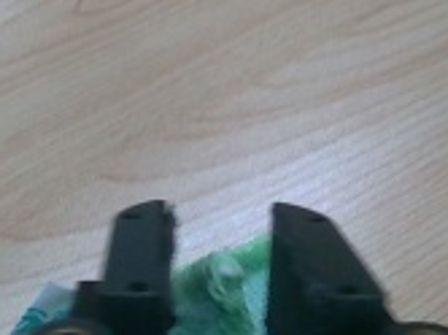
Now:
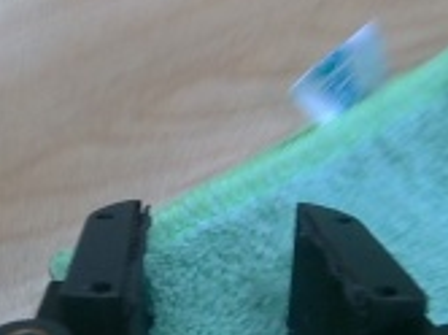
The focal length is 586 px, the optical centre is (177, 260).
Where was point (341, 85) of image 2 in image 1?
hidden
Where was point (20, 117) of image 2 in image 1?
out of view
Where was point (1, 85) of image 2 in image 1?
out of view
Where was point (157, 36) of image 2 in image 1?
out of view
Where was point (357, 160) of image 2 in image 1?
out of view
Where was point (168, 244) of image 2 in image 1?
out of view
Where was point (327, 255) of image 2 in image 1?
on the gripper
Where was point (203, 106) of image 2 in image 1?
out of view
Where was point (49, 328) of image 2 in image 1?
on the gripper
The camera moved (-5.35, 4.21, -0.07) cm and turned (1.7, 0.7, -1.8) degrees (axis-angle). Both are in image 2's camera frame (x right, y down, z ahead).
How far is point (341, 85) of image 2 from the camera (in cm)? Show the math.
Same point in image 1: hidden, so can't triangulate
Depth by eye ≈ 14.2 cm
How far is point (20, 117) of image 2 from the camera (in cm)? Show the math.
Same point in image 1: out of view, so can't triangulate
Depth by eye ≈ 13.0 cm
